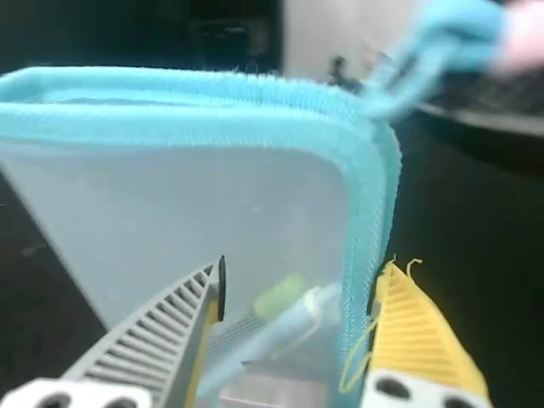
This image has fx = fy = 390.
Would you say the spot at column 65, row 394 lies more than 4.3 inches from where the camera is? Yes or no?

no

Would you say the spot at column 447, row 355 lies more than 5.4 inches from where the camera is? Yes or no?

no

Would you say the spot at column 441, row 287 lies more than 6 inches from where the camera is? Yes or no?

yes

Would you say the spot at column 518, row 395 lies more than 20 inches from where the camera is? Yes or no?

no

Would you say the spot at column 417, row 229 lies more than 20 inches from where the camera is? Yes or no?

no

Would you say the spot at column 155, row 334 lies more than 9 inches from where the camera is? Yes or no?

no

